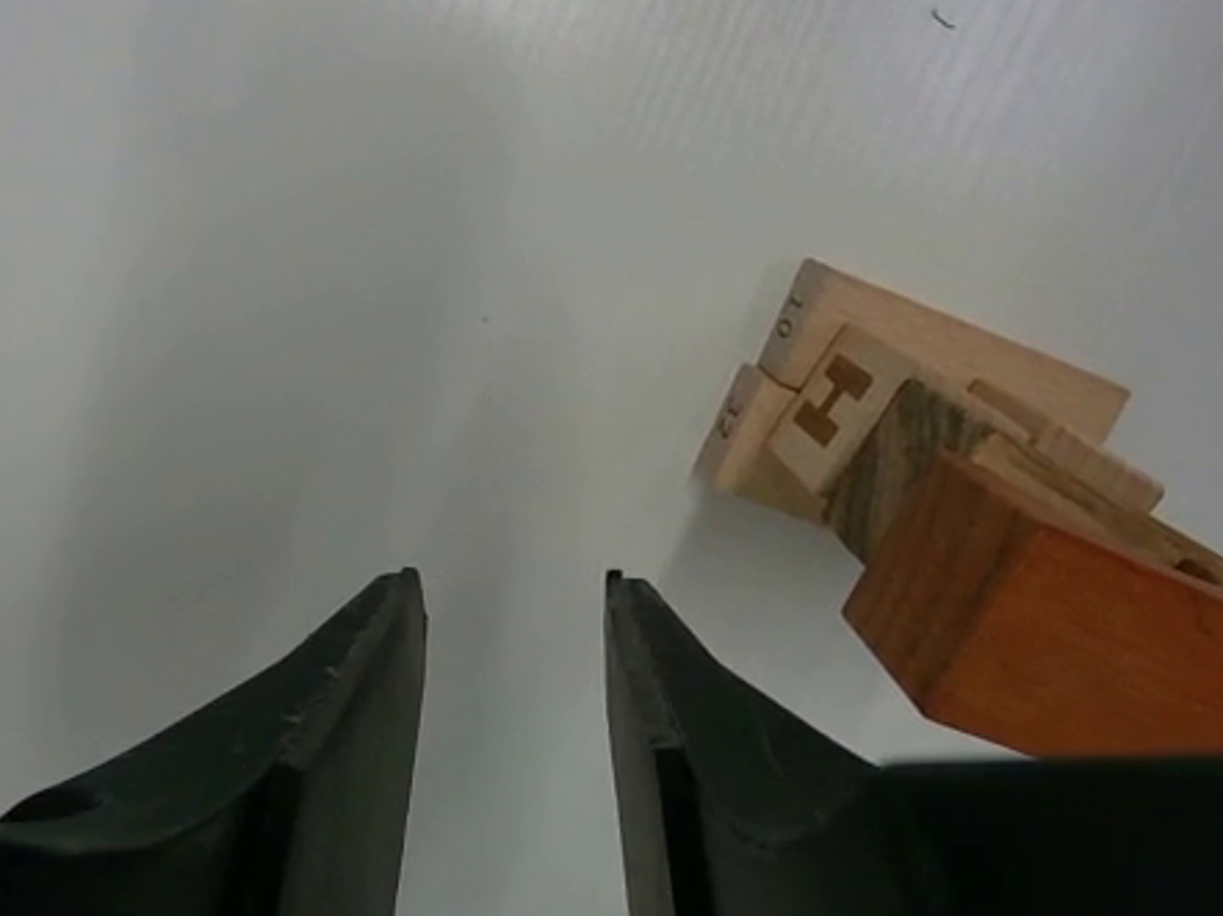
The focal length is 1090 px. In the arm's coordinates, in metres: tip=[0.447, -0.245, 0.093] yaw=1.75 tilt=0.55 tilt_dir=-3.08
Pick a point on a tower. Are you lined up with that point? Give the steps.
Tower: pixel (991, 529)
Spot straight below the gripper: (495, 433)
Error right in the image: about 0.063 m
Error up in the image: about 0.011 m, ignoring height (the point only appears below the landing spot because of the viewpoint)
Image right, in the arm's axes = (cos(yaw), sin(yaw)) = (cos(1.75), sin(1.75)) = (-0.178, 0.984)
Image up, in the arm's axes = (-sin(yaw), cos(yaw)) = (-0.984, -0.178)
Move = error right * image right + error up * image up = 0.063 * (-0.178, 0.984) + 0.011 * (-0.984, -0.178) = (-0.022, 0.060) m
Target = tip + move = (0.447, -0.245) + (-0.022, 0.060) = (0.425, -0.185) m
Length of the move = sqrt((-0.022)^2 + 0.060^2) = 0.064 m
Lined up (within 0.02 m)? 0.064 >= 0.02, so no
